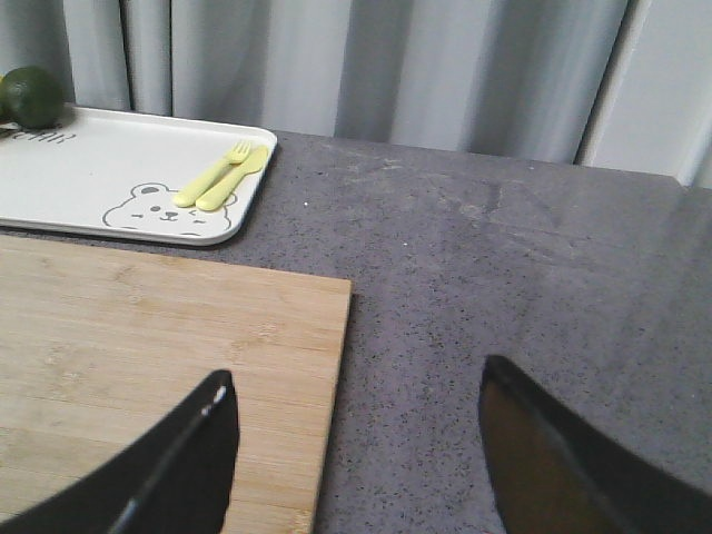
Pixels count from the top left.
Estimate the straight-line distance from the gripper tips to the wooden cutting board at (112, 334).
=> 0.300 metres.
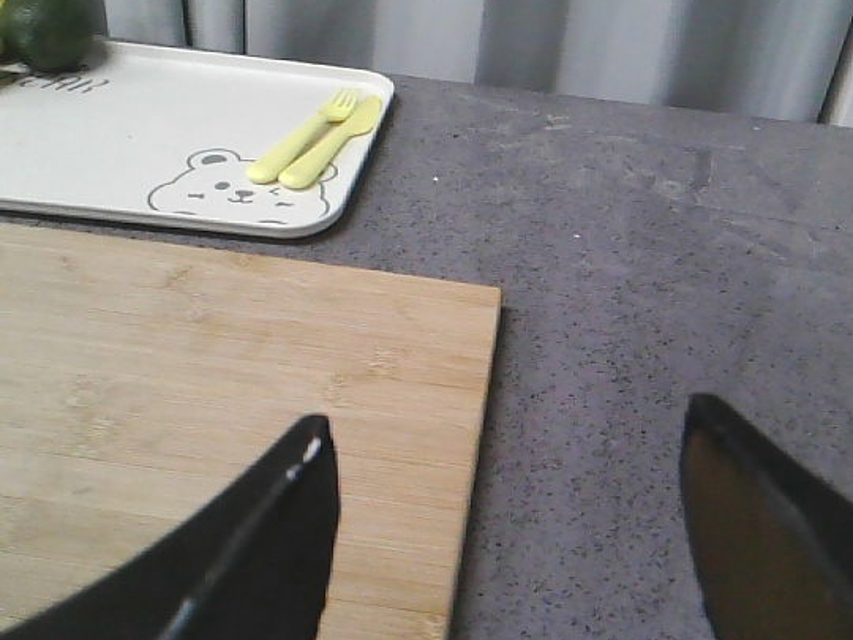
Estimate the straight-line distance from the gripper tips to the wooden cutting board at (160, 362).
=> 0.301 metres.
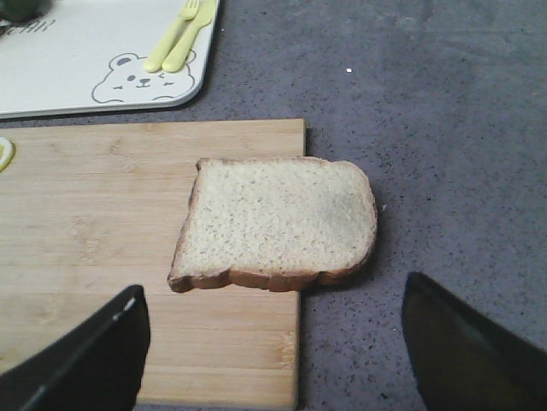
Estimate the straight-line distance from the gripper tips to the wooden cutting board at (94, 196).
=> 0.285 metres.
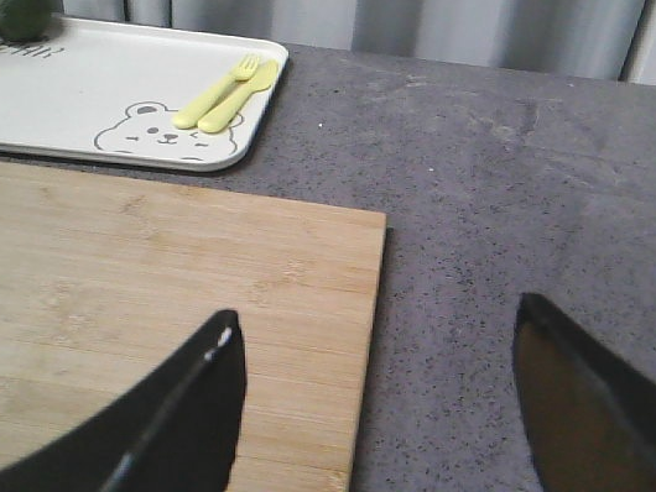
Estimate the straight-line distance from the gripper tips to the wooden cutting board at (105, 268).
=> 0.301 metres.
